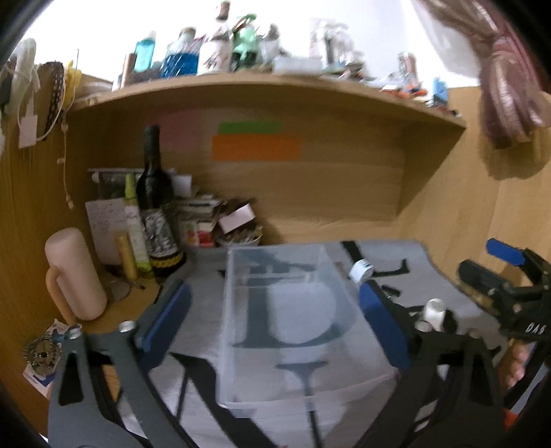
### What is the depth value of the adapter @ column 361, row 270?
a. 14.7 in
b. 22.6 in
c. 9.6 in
a. 14.7 in

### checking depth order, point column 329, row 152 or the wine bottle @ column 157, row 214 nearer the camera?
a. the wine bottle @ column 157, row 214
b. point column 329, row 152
a. the wine bottle @ column 157, row 214

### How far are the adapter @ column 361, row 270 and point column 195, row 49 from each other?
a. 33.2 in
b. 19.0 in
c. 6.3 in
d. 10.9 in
b. 19.0 in

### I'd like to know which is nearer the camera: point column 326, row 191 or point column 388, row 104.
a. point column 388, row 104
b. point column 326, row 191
a. point column 388, row 104

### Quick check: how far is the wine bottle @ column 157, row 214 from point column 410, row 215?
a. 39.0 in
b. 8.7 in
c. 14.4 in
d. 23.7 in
d. 23.7 in

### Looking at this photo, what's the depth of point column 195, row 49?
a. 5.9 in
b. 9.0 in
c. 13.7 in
b. 9.0 in

